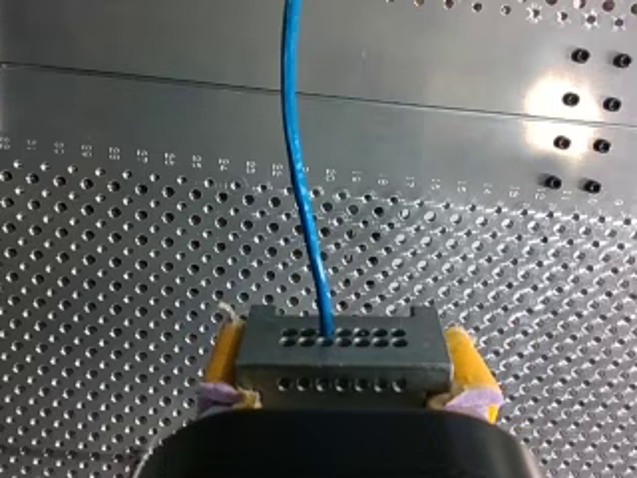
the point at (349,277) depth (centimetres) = 47.3
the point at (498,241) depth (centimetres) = 46.2
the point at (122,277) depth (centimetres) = 47.6
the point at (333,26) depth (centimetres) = 42.0
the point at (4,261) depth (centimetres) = 47.4
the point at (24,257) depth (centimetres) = 47.3
